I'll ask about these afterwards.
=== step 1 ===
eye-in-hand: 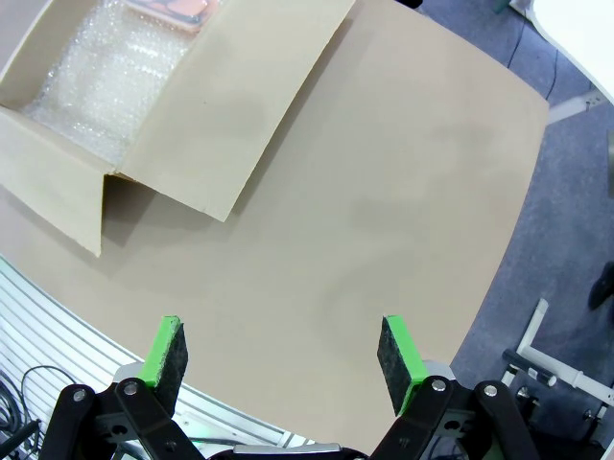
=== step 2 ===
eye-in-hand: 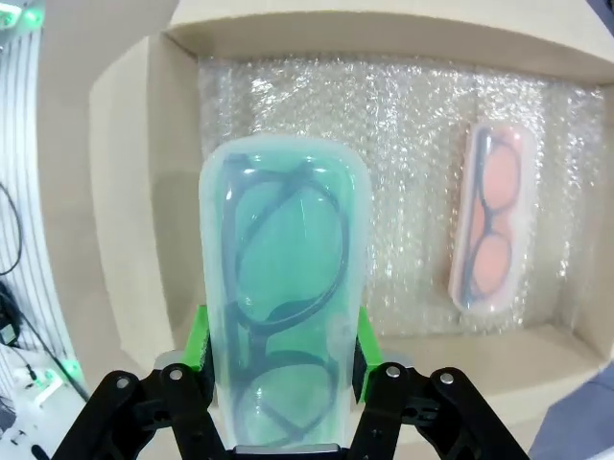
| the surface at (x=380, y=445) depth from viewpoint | 0.073 m. |
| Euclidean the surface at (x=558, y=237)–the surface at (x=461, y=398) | 0.270 m. |
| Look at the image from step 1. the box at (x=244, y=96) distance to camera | 0.344 m. |
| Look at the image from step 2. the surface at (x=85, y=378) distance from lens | 0.345 m. |
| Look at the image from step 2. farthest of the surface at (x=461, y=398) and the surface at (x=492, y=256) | The surface at (x=492, y=256). |
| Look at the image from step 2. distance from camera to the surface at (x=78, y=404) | 0.505 m. |
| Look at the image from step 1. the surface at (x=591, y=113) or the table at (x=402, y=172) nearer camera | The table at (x=402, y=172). |
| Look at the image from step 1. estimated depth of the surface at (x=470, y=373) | 1.343 m. |
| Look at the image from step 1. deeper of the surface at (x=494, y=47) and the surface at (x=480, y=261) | The surface at (x=494, y=47). |
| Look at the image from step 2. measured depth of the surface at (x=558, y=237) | 0.270 m. |
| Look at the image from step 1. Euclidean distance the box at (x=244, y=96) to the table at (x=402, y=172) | 0.209 m. |
